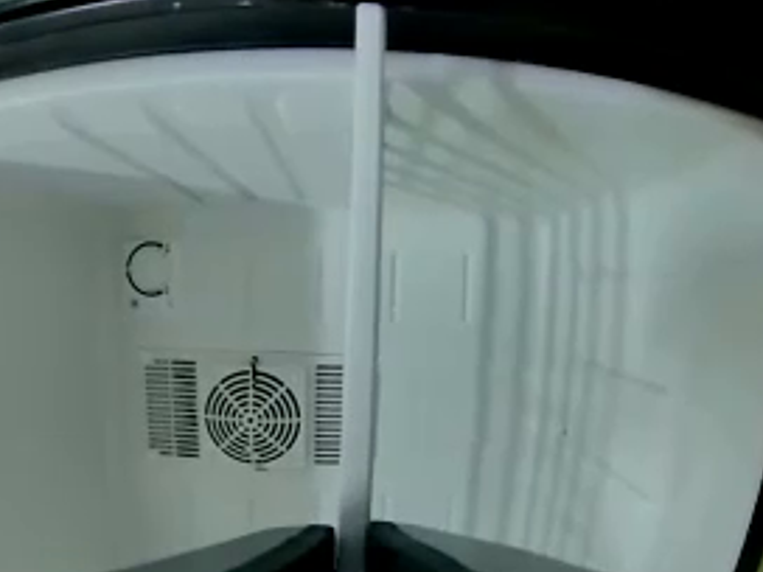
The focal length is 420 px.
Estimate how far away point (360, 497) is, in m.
0.102
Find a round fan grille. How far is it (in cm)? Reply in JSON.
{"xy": [251, 410], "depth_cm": 34.5}
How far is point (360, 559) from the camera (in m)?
0.102
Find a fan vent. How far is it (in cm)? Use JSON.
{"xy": [169, 379], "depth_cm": 34.6}
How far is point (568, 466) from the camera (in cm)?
29.8
